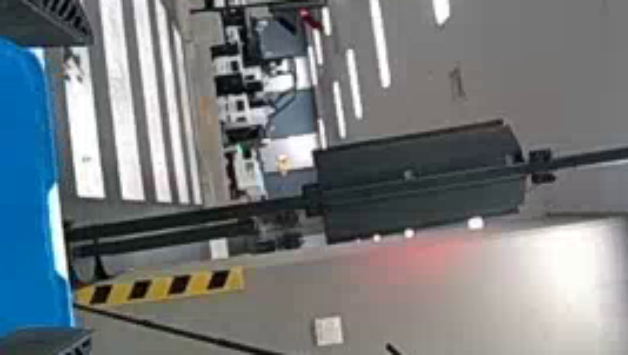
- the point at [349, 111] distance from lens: 8.3 metres
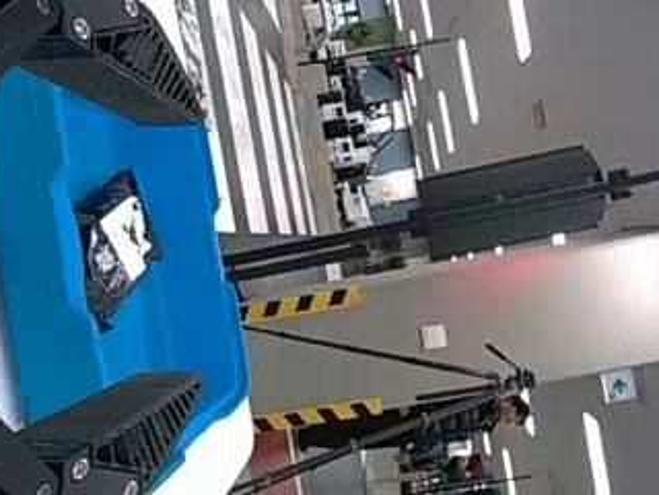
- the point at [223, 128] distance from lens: 3.3 metres
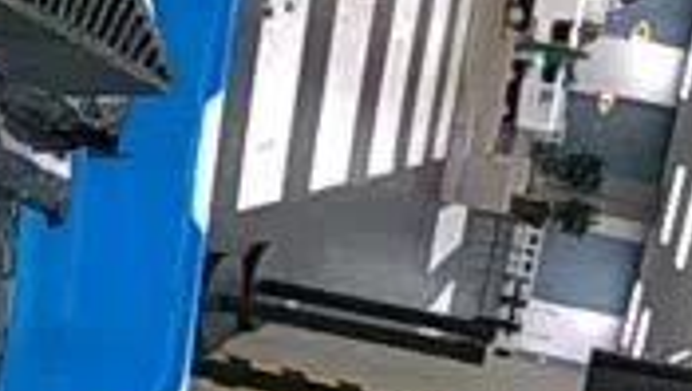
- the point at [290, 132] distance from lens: 3.3 metres
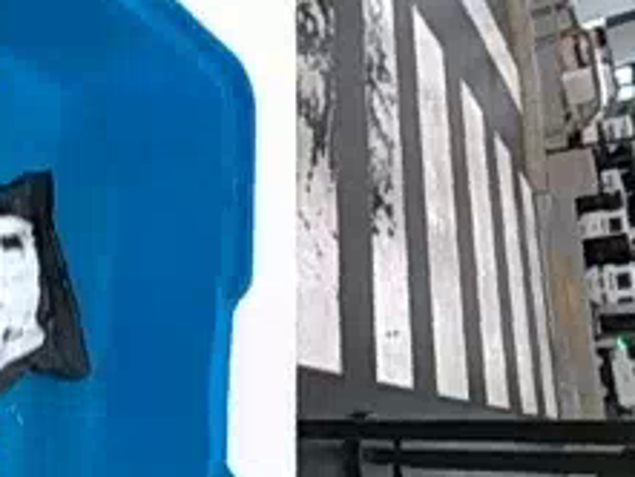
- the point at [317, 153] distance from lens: 2.4 metres
